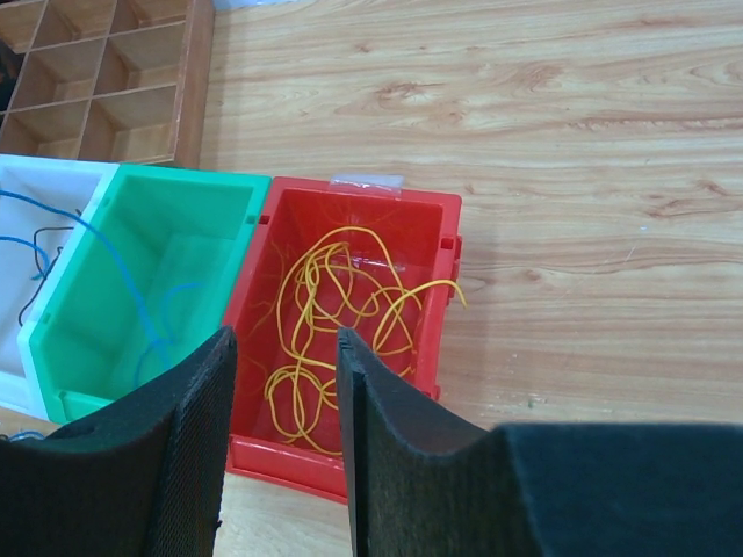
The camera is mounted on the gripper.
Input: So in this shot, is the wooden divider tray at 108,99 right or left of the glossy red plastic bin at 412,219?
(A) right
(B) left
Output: B
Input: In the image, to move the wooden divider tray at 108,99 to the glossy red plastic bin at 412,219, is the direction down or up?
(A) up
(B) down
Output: B
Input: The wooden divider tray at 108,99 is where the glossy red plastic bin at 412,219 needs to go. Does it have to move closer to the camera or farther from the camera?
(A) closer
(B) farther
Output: B
